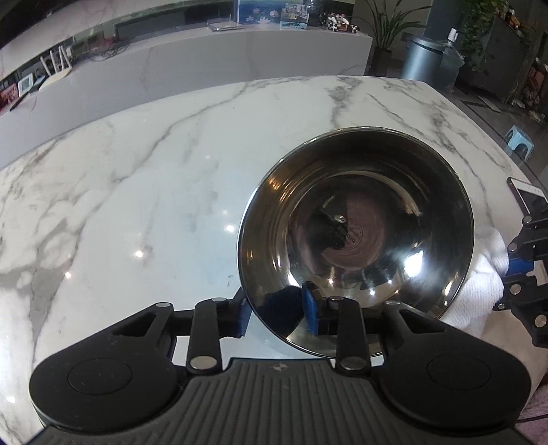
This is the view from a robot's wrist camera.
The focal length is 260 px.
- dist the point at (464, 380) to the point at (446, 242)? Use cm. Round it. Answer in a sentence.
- distance from the point at (464, 380) to the point at (446, 242) is roughly 10cm
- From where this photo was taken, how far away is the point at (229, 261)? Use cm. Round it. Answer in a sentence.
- The point at (229, 261) has a depth from the camera of 19cm.
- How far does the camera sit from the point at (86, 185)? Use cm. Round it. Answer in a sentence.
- The photo places the point at (86, 185) at a depth of 23cm.
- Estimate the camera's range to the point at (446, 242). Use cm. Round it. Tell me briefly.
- The point at (446, 242) lies at roughly 13cm from the camera.
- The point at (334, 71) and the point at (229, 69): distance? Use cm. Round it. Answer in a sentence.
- A straight line from the point at (334, 71) to the point at (229, 69) would be 64cm long.
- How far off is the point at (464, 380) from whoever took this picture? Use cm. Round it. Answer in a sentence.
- Along the camera's viewing axis, the point at (464, 380) is 4cm out.
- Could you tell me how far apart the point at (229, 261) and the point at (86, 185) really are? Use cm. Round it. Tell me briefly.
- The point at (229, 261) and the point at (86, 185) are 20cm apart.
